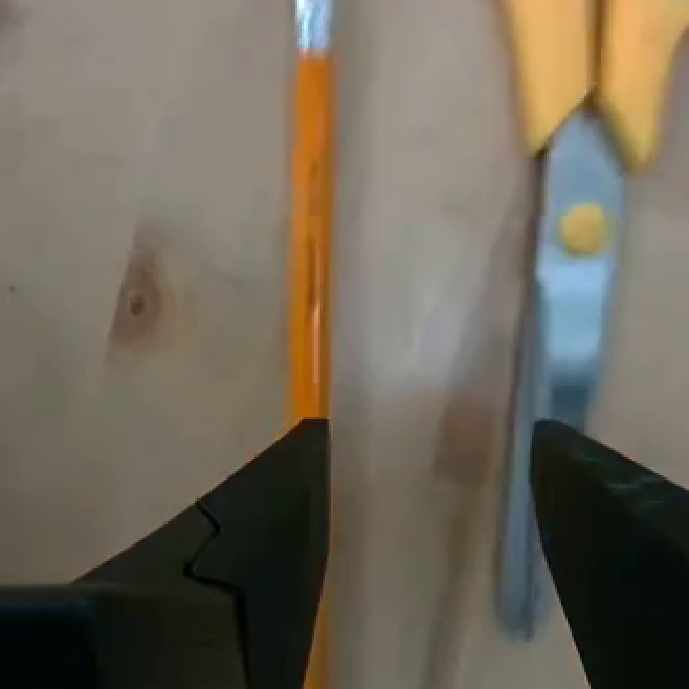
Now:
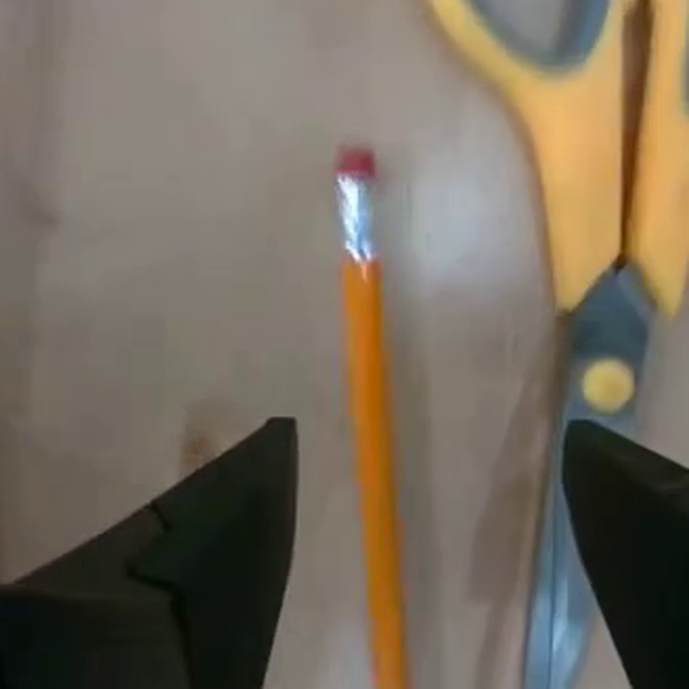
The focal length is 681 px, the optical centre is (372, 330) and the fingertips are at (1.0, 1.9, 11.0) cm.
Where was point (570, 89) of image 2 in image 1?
out of view
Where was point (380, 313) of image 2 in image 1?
[330, 110]
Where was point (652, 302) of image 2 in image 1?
[622, 145]
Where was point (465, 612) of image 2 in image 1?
[430, 490]
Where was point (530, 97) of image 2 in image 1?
out of view
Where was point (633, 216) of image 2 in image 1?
[603, 58]
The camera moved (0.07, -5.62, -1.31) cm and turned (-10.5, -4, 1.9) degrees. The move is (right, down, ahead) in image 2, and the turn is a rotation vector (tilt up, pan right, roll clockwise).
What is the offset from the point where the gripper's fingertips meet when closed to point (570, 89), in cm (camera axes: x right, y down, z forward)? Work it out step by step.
Match in image 1: out of view, so can't triangulate
Depth by eye ≈ 12.0 cm
Right of the camera = (x − centre x) × depth ÷ focal length = (570 − 372) × 12.0 ÷ 681 = 3.5 cm
Down from the camera = (y − centre y) × depth ÷ focal length = (89 − 330) × 12.0 ÷ 681 = -4.2 cm
From the fingertips = (right, down, depth) − fingertips = (3.5, -4.2, 12.0) − (1.0, 1.9, 11.0) = (2.5, -6.1, 1.0) cm
If I closed now, would that point be between the fingertips? no
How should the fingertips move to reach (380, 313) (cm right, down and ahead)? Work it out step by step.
Match in image 1: (330, 110)
Lens distortion: small
With the camera's turn undone = (330, 110) rotated by (10.5, 4, -1.9) degrees = (366, -37)
Parallax in y = -37 − 313 = -350 px
Pixels from centre = -37 − 330 = -367 px
Depth = (focal length × move down − pixels from centre × move ahead) ÷ parallax = (681 × (-5.62) − (-367) × (-1.31)) ÷ (-350) = (-3827.22 − 480.77) ÷ (-350) = -4307.99 ÷ (-350) = 12.3 cm
Right of the camera = (x − centre x) × depth ÷ focal length = (380 − 372) × 12.3 ÷ 681 = 0.1 cm
Down from the camera = (y − centre y) × depth ÷ focal length = (313 − 330) × 12.3 ÷ 681 = -0.3 cm
From the fingertips = (right, down, depth) − fingertips = (0.1, -0.3, 12.3) − (1.0, 1.9, 11.0) = (-0.9, -2.2, 1.3) cm
If I closed now, would that point be between the fingertips? no
